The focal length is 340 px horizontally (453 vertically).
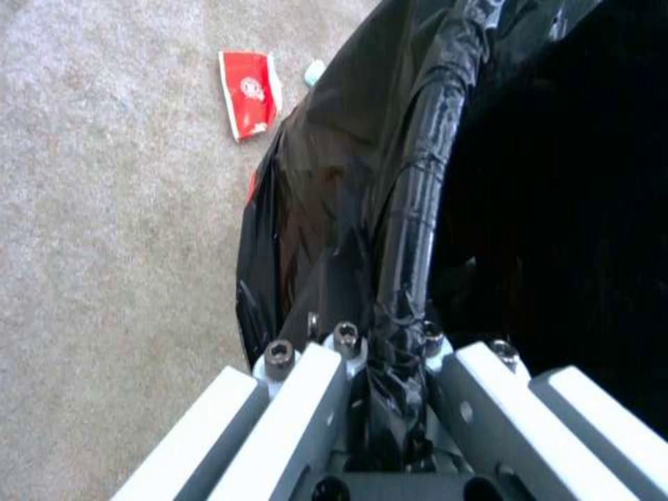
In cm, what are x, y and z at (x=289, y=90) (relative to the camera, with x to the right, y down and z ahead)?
(-9.4, -25.6, 73.3)

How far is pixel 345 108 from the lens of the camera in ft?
0.47

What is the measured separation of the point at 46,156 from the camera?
43.0cm

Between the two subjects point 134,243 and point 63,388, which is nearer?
point 63,388

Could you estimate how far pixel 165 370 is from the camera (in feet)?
1.32

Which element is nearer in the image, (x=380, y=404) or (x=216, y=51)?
(x=380, y=404)

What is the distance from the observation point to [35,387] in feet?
1.11

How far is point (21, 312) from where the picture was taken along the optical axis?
0.36m

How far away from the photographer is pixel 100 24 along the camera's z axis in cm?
55.8

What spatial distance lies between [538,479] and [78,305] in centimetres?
45.8

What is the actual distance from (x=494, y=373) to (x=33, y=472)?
1.375 ft

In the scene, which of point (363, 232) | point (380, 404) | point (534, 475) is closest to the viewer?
point (534, 475)

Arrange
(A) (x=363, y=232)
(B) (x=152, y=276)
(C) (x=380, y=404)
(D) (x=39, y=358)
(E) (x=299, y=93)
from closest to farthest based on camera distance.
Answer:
(C) (x=380, y=404) < (A) (x=363, y=232) < (D) (x=39, y=358) < (B) (x=152, y=276) < (E) (x=299, y=93)

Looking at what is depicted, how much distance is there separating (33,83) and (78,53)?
7.6 centimetres

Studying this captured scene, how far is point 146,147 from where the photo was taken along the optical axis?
502 mm

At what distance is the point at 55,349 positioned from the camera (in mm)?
357

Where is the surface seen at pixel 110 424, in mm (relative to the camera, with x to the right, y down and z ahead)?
(-236, 138, 356)

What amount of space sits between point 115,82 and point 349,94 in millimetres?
529

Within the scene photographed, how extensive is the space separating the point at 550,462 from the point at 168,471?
0.07m

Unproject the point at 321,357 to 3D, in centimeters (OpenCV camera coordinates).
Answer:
(-0.3, 2.0, 8.7)

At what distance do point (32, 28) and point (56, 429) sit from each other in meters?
0.45

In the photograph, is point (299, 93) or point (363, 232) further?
point (299, 93)

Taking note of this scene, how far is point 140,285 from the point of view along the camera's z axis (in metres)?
0.42
